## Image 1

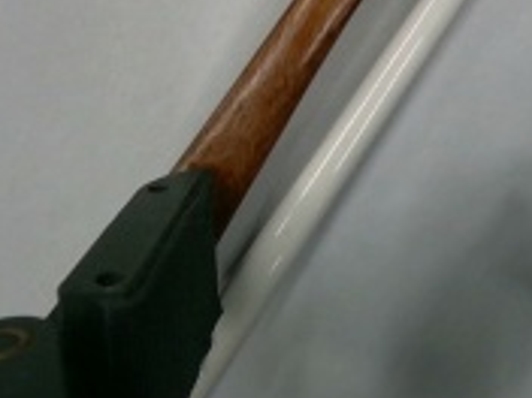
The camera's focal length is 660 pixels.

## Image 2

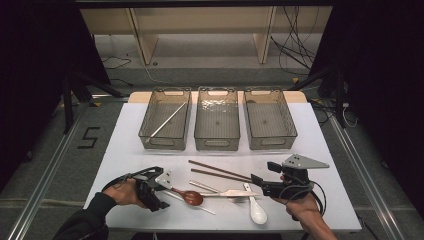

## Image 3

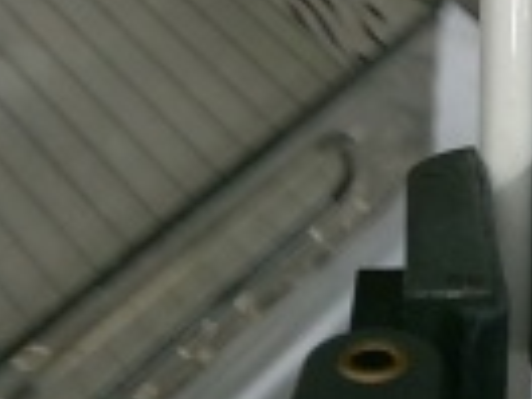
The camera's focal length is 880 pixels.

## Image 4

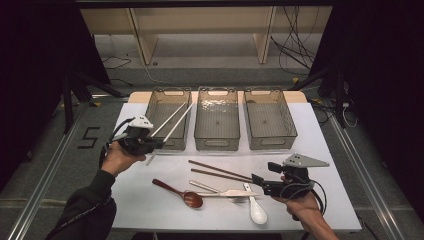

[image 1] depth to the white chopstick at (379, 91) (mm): 111
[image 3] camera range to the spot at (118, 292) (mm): 166
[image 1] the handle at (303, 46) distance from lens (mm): 104
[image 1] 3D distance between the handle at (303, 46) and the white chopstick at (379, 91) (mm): 16
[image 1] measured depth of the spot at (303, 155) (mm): 113
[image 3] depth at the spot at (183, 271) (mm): 177
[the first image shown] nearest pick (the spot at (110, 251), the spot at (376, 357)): spot at (110, 251)
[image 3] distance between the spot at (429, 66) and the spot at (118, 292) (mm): 80
